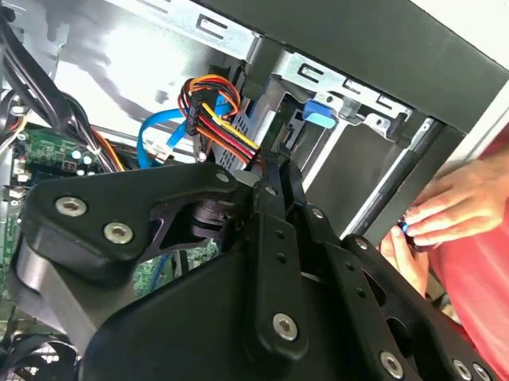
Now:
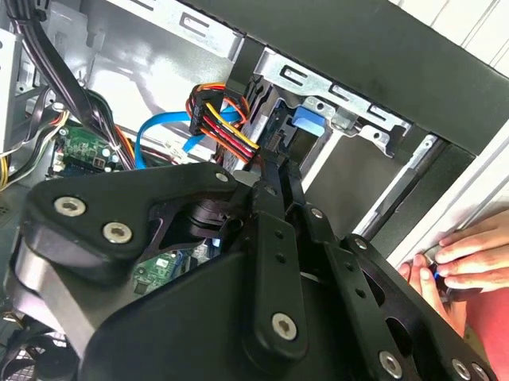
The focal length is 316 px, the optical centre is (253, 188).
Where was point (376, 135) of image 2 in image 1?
[379, 122]
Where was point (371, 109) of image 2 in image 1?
[379, 100]
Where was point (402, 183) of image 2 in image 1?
[402, 164]
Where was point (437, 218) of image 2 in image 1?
hidden
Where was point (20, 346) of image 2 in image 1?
[8, 371]
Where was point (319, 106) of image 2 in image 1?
[328, 99]
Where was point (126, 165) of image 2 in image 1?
[106, 167]
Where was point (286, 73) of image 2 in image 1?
[304, 71]
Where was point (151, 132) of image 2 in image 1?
[122, 126]
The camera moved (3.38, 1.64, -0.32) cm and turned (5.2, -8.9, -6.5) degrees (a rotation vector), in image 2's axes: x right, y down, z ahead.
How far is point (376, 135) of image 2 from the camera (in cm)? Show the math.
In image 1: (379, 122)
Lens distortion: small
Corrected for the turn = (379, 122) rotated by (-5.2, 8.9, 6.5) degrees = (444, 166)
Shift in x = 444 − 376 = 68 px
Pixels from centre = 444 − 253 = 191 px
Depth = (focal length × move right − pixels from centre × move ahead) / shift = (316 × 3.38 − 191 × (-0.32)) / 68 = (1068.08 − (-61.12)) / 68 = 1129.2 / 68 = 16.6 cm
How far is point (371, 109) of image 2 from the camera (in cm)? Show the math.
In image 1: (379, 100)
Lens distortion: small
Corrected for the turn = (379, 100) rotated by (-5.2, 8.9, 6.5) degrees = (445, 143)
Shift in x = 445 − 371 = 74 px
Pixels from centre = 445 − 253 = 192 px
Depth = (focal length × move right − pixels from centre × move ahead) / shift = (316 × 3.38 − 192 × (-0.32)) / 74 = (1068.08 − (-61.44)) / 74 = 1129.52 / 74 = 15.3 cm
